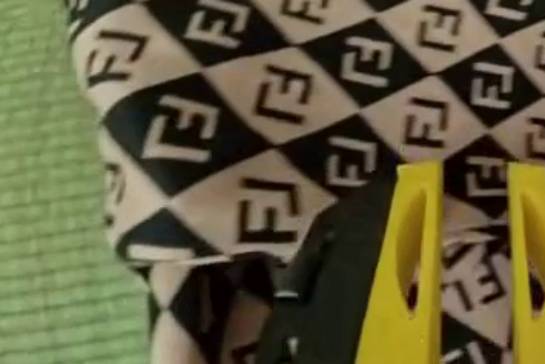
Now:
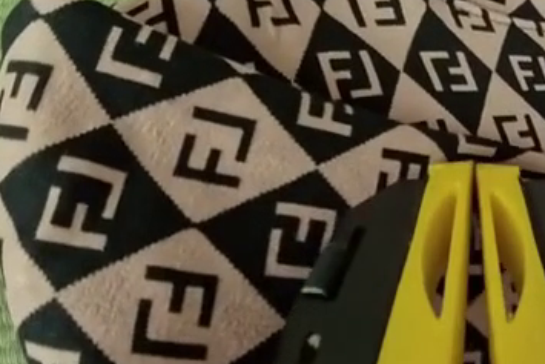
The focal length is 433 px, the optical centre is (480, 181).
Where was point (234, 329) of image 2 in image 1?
out of view
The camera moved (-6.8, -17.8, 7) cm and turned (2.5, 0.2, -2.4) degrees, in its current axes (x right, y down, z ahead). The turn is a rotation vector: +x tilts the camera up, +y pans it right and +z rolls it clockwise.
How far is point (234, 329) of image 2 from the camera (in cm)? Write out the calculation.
Match in image 1: out of view, so can't triangulate
Depth by eye ≈ 15.0 cm
